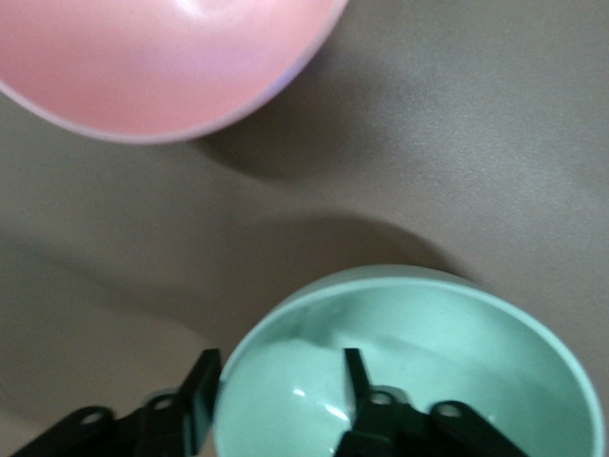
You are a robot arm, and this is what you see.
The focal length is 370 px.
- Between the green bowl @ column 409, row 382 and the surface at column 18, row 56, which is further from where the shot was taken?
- The green bowl @ column 409, row 382.
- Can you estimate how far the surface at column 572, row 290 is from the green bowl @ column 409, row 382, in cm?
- 8.4 cm.
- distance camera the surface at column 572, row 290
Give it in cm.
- 16.0 cm.
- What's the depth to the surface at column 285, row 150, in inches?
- 6.3 in.
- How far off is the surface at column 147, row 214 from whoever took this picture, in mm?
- 174 mm.
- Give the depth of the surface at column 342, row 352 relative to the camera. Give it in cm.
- 18.1 cm.
